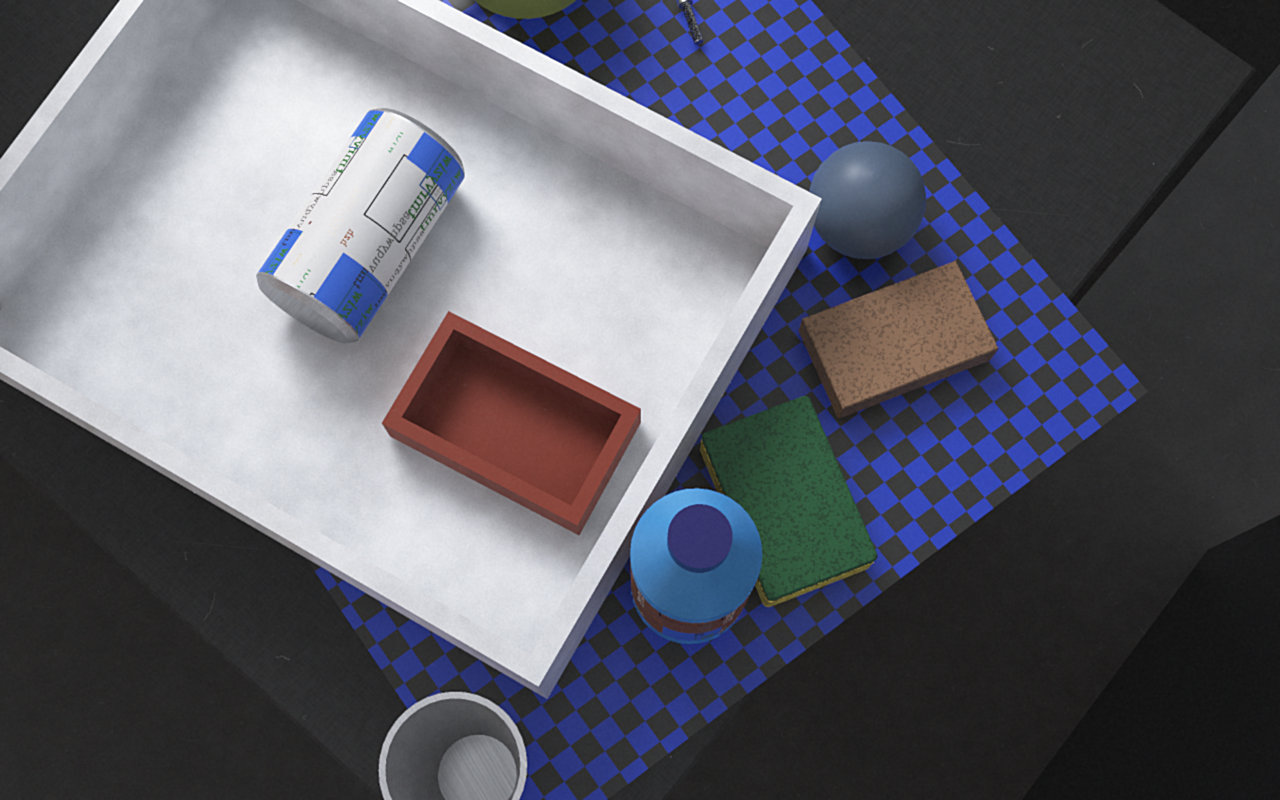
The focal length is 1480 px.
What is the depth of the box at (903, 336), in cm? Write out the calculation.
Physical span ≈ 10.0 cm
Edges: (816, 370), (978, 307)
Span in pixels = √((978 - 816)² + (370 - 307)²) = 174 px
Depth = focal length · physical span / span in pixels = 1480 · 10.0 / 174 = 85.1 cm
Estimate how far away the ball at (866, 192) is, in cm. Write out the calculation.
Physical span ≈ 6.5 cm
Edges: (860, 142), (876, 257)
Span in pixels = √((876 - 860)² + (257 - 142)²) = 116 px
Depth = focal length · physical span / span in pixels = 1480 · 6.5 / 116 = 82.9 cm
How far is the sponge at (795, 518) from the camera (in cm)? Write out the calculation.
Physical span ≈ 10.0 cm
Edges: (753, 415), (822, 585)
Span in pixels = √((822 - 753)² + (585 - 415)²) = 183 px
Depth = focal length · physical span / span in pixels = 1480 · 10.0 / 183 = 80.9 cm
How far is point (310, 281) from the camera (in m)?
0.797
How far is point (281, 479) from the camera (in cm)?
83.4
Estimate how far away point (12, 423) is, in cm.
84.6
